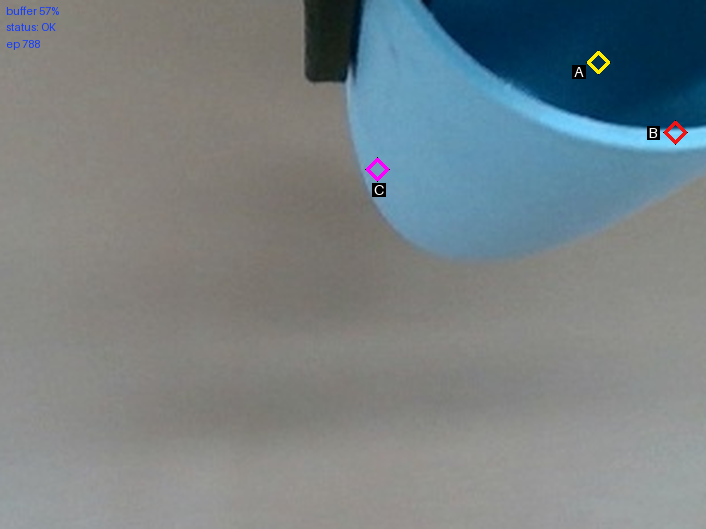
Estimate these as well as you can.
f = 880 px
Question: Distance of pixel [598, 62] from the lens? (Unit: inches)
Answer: 8 in.

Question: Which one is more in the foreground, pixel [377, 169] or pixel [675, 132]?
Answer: Pixel [675, 132].

